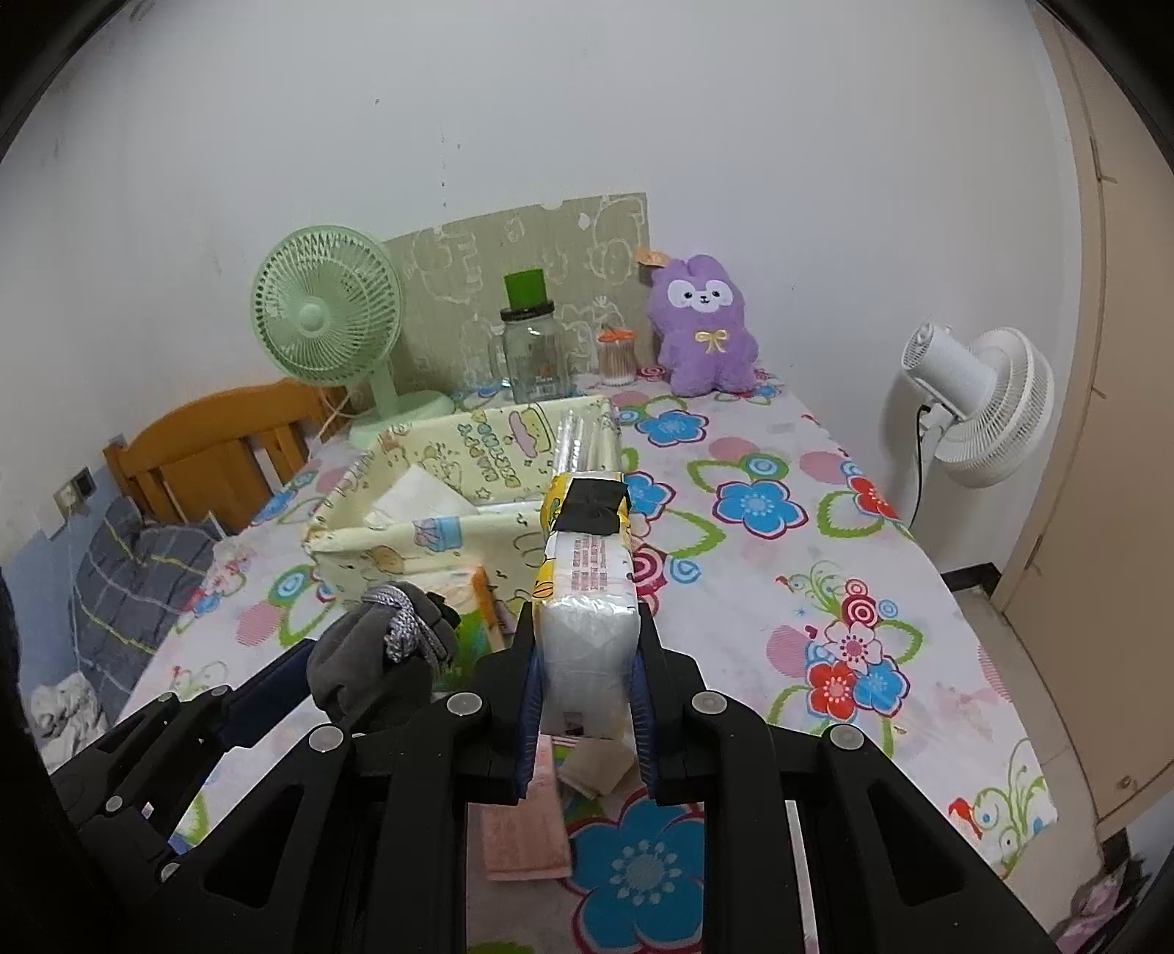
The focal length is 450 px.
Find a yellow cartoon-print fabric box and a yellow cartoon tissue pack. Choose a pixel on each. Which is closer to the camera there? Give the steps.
Yellow cartoon-print fabric box: pixel (495, 455), depth ≈ 37.3 cm
Yellow cartoon tissue pack: pixel (585, 591), depth ≈ 9.3 cm
Depths: 9.3 < 37.3
Answer: yellow cartoon tissue pack
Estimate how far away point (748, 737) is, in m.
0.065
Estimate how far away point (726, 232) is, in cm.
58.2
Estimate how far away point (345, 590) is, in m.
0.260
